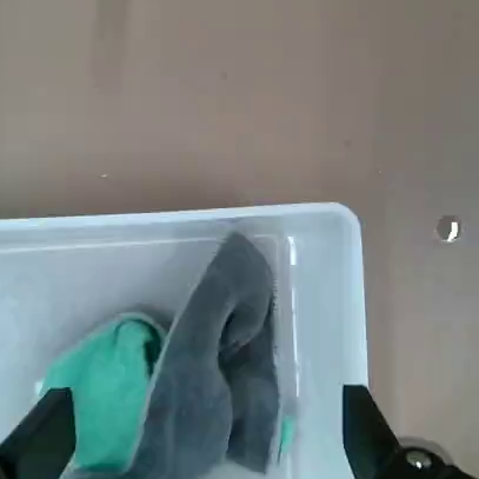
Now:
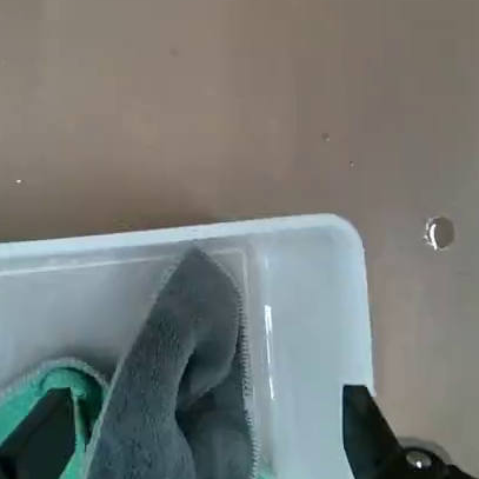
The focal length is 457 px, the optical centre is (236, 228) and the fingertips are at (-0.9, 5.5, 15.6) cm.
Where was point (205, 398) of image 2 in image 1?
[241, 351]
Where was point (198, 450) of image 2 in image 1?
[234, 389]
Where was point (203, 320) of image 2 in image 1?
[241, 287]
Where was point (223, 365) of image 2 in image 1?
[256, 324]
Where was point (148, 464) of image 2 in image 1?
[196, 392]
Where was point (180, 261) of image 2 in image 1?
[225, 240]
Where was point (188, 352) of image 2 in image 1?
[229, 309]
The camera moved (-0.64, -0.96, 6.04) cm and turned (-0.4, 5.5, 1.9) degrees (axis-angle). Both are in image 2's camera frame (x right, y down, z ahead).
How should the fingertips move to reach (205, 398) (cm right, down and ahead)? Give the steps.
Same point in image 1: (241, 351)
Lens distortion: small
Corrected for the turn = (241, 351) rotated by (0.4, -5.5, -1.9) degrees = (201, 348)
Parallax in y = 348 − 398 = -50 px
Pixels from centre = 348 − 228 = 120 px
Depth = (focal length × move down − pixels from centre × move ahead) ÷ parallax = (457 × (-0.96) − 120 × 6.04) ÷ (-50) = (-438.72 − 724.8) ÷ (-50) = -1163.52 ÷ (-50) = 23.3 cm
Right of the camera = (x − centre x) × depth ÷ focal length = (205 − 236) × 23.3 ÷ 457 = -1.6 cm
Down from the camera = (y − centre y) × depth ÷ focal length = (398 − 228) × 23.3 ÷ 457 = 8.7 cm
From the fingertips = (right, down, depth) − fingertips = (-1.6, 8.7, 23.3) − (-0.9, 5.5, 15.6) = (-0.7, 3.2, 7.7) cm
Between the fingers? no
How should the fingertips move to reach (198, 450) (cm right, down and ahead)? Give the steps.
Same point in image 1: (234, 389)
Lens distortion: small
Corrected for the turn = (234, 389) rotated by (0.4, -5.5, -1.9) degrees = (195, 387)
Parallax in y = 387 − 450 = -63 px
Pixels from centre = 387 − 228 = 159 px
Depth = (focal length × move down − pixels from centre × move ahead) ÷ parallax = (457 × (-0.96) − 159 × 6.04) ÷ (-63) = (-438.72 − 960.36) ÷ (-63) = -1399.08 ÷ (-63) = 22.2 cm
Right of the camera = (x − centre x) × depth ÷ focal length = (198 − 236) × 22.2 ÷ 457 = -1.8 cm
Down from the camera = (y − centre y) × depth ÷ focal length = (450 − 228) × 22.2 ÷ 457 = 10.8 cm
From the fingertips = (right, down, depth) − fingertips = (-1.8, 10.8, 22.2) − (-0.9, 5.5, 15.6) = (-0.9, 5.3, 6.6) cm
Between the fingers? no
